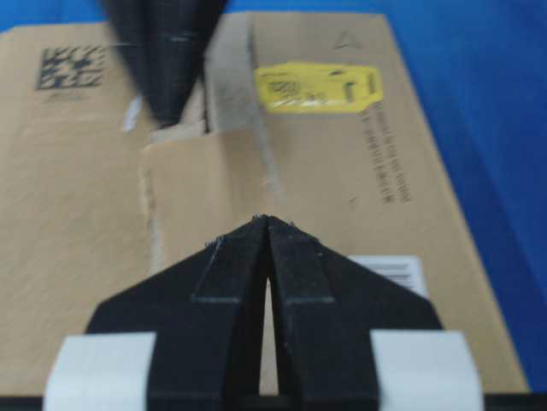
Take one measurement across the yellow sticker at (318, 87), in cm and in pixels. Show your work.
Actual size ≈ 6.2 cm
Opposite edges: (258, 87), (382, 87)
Apparent size = 382 − 258 = 124 px
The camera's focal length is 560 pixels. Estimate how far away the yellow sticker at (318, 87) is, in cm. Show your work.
Distance from the camera = focal length × actual size ÷ apparent size = 560 × 6.2 ÷ 124 = 28.0 cm
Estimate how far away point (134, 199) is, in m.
0.228
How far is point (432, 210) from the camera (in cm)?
23.3
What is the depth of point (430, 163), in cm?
25.0
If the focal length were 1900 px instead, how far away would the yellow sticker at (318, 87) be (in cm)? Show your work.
Distance from the camera = focal length × actual size ÷ apparent size = 1900 × 6.2 ÷ 124 = 95.0 cm
